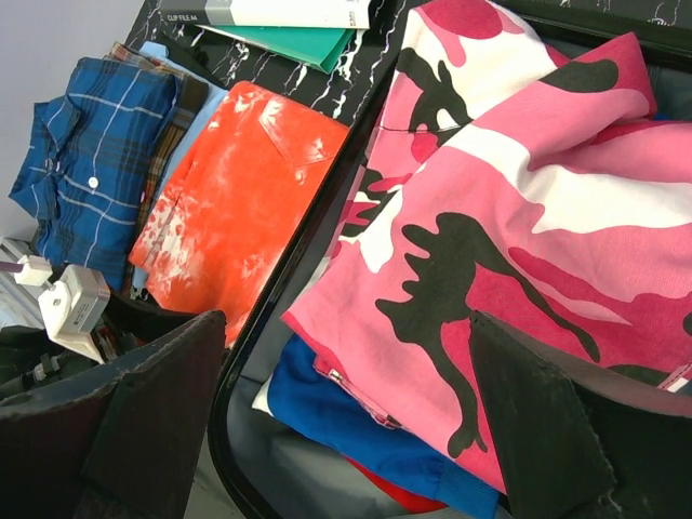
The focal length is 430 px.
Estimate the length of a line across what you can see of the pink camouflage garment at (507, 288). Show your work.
True span ≈ 28.0 cm
Edges: (440, 451), (610, 42)
Span in the image = √((610 - 440)² + (451 - 42)²) = 443 px
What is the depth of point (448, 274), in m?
0.299
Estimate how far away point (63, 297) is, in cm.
30.9
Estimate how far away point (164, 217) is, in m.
0.496
